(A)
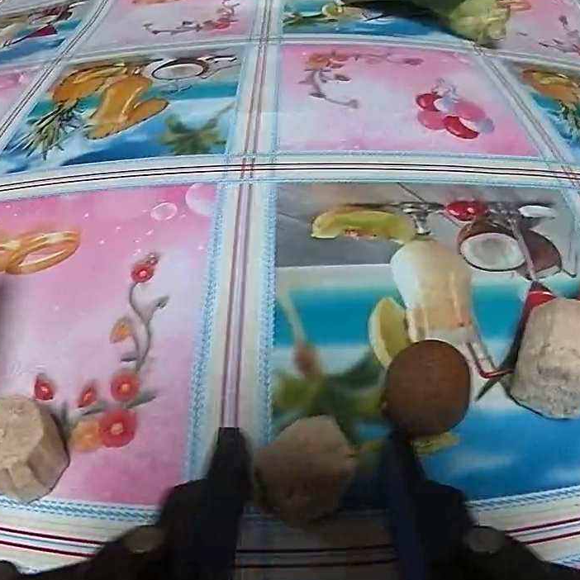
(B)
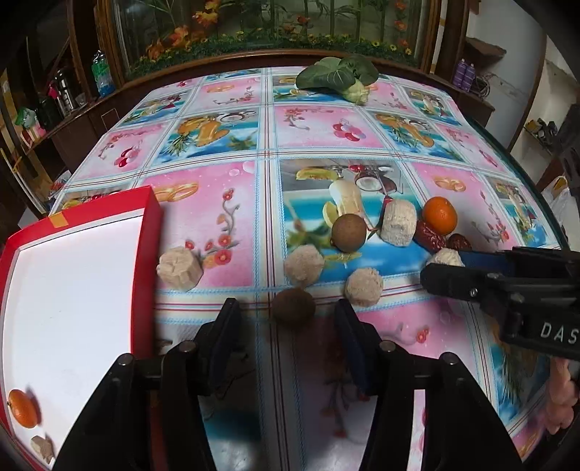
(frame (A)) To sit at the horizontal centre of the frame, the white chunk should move right.
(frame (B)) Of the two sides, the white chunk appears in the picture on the right.
